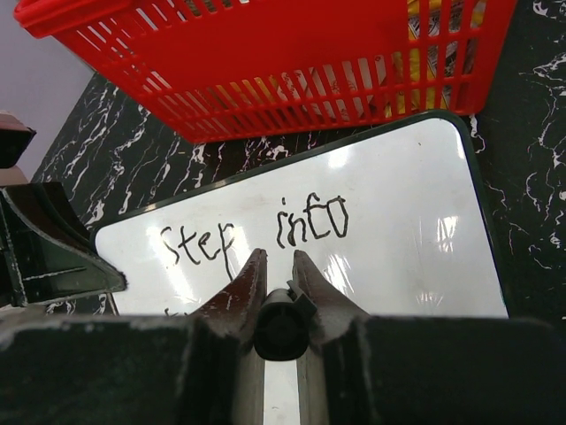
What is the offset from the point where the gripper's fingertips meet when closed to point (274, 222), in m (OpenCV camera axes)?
(-0.007, -0.015, 0.100)

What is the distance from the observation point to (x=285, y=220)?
247mm

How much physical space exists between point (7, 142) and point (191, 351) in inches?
13.31

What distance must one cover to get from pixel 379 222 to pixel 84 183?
539 millimetres

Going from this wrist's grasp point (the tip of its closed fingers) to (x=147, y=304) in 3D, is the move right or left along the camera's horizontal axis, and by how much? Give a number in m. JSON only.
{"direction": "left", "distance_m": 0.114}

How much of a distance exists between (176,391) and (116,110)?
28.71 inches

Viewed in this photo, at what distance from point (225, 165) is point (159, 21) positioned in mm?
201

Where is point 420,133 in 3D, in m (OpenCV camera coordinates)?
(0.084, -0.052, 0.216)

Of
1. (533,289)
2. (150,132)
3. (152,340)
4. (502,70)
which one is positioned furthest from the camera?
(150,132)

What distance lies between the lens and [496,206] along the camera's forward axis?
31.3cm

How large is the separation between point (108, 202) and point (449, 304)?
1.636ft

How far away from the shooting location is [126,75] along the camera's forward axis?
38.0cm

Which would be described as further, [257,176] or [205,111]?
[205,111]

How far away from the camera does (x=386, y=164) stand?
0.224 m

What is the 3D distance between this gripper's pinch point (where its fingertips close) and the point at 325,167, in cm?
10.4

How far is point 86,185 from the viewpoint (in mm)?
578

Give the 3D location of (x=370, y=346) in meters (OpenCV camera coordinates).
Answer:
(0.009, 0.013, 0.035)

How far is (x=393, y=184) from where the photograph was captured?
0.736 feet

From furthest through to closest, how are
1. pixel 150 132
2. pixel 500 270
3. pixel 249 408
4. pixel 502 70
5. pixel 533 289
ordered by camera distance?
pixel 150 132 > pixel 502 70 > pixel 533 289 > pixel 500 270 > pixel 249 408

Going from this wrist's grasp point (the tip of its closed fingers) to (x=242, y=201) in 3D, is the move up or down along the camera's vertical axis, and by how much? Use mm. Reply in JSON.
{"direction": "up", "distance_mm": 30}

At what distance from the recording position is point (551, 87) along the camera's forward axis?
1.131 ft

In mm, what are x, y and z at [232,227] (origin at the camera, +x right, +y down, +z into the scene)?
(-40, 8, 258)

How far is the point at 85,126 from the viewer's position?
0.672 metres

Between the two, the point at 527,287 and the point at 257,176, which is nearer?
the point at 257,176

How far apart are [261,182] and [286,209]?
0.026 meters

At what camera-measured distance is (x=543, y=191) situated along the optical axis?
30.3 centimetres

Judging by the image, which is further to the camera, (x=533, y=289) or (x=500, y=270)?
(x=533, y=289)
